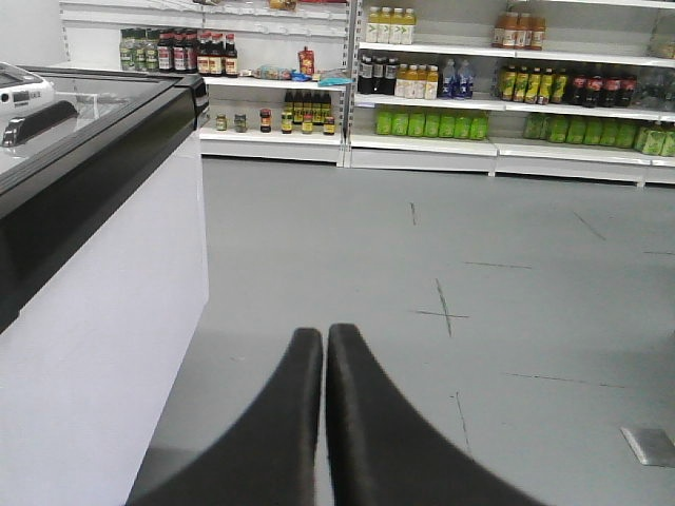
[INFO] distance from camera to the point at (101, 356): 2.1 feet
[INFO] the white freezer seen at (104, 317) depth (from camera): 2.1 feet
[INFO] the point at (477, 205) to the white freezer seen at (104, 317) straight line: 7.9 feet
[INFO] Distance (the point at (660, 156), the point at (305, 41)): 7.6 feet
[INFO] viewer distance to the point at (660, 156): 10.5 feet
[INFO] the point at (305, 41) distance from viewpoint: 11.1 feet
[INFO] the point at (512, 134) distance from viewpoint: 11.5 feet
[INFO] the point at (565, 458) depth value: 4.2 feet
